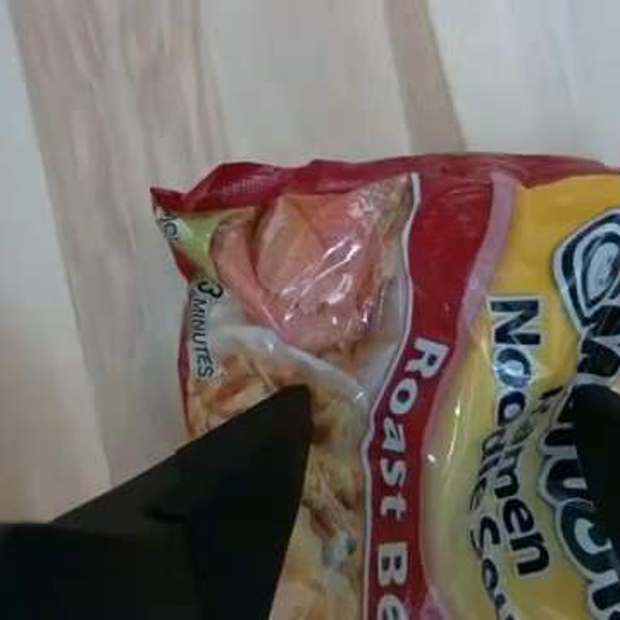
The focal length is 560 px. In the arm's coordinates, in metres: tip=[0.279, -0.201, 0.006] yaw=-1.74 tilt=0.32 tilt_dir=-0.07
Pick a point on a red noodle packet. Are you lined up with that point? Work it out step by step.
Red noodle packet: pixel (419, 360)
Where the gripper would land: (440, 412)
Gap right in the image ~ -0.004 m
Gap up in the image ~ 0.011 m
Image right, in the arm's axes = (cos(yaw), sin(yaw)) = (cos(-1.74), sin(-1.74)) = (-0.168, -0.986)
Image up, in the arm's axes = (-sin(yaw), cos(yaw)) = (0.986, -0.168)
Move = gap right * image right + gap up * image up = -0.004 * (-0.168, -0.986) + 0.011 * (0.986, -0.168) = (0.012, 0.002) m
Target = tip + move = (0.279, -0.201) + (0.012, 0.002) = (0.291, -0.199) m
Distance to move = sqrt(0.012**2 + 0.002**2) = 0.012 m
Lined up (within 0.02 m)? 0.012 < 0.02, so yes
